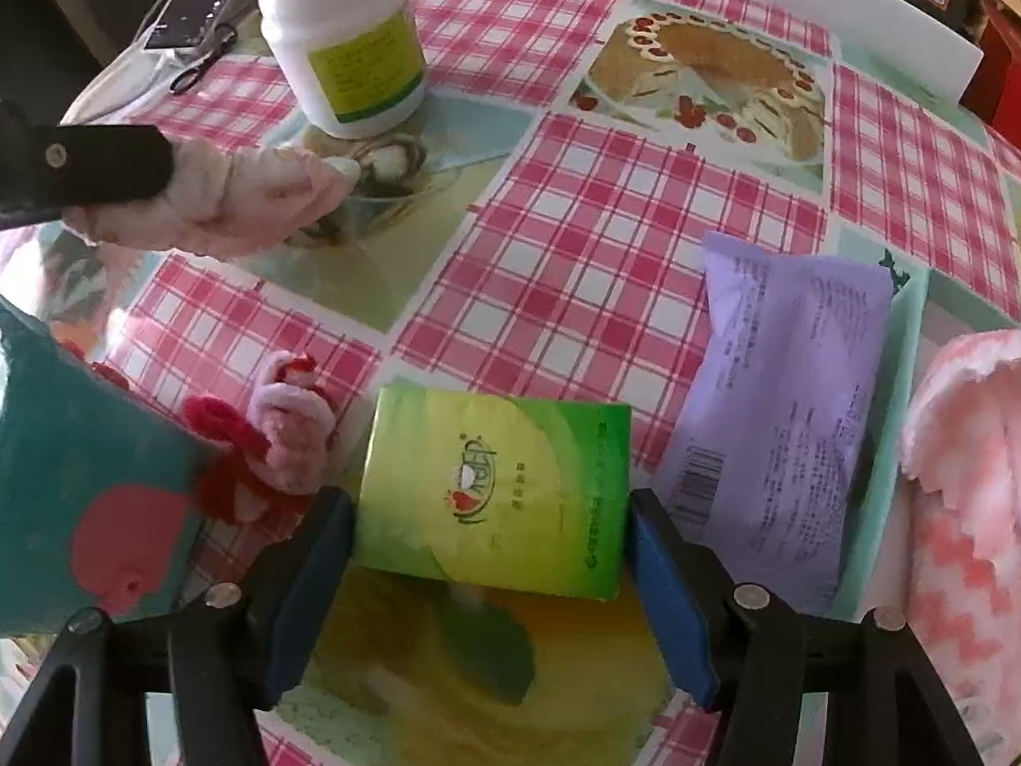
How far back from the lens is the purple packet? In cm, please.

11.4

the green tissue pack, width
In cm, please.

6.3

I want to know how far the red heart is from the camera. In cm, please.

10.6

